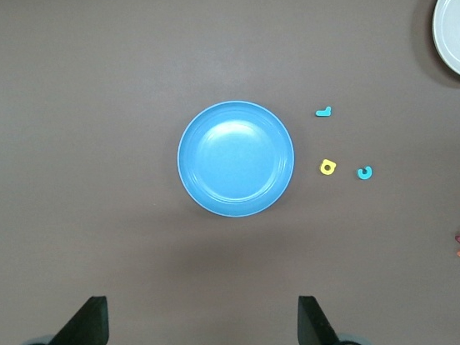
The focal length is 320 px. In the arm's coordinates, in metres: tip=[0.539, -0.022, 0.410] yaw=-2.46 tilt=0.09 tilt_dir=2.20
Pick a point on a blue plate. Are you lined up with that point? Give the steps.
Blue plate: pixel (235, 152)
Spot straight below the gripper: (219, 175)
Error right in the image ~ 0.029 m
Error up in the image ~ 0.038 m
Image right, in the arm's axes = (cos(yaw), sin(yaw)) = (cos(-2.46), sin(-2.46)) = (-0.777, -0.630)
Image up, in the arm's axes = (-sin(yaw), cos(yaw)) = (0.630, -0.777)
Move = error right * image right + error up * image up = 0.029 * (-0.777, -0.630) + 0.038 * (0.630, -0.777) = (0.001, -0.048) m
New position = tip + move = (0.539, -0.022) + (0.001, -0.048) = (0.540, -0.070) m
Distance to move = sqrt(0.001**2 + (-0.048)**2) = 0.048 m
Lined up (within 0.02 m)? 0.048 >= 0.02, so no
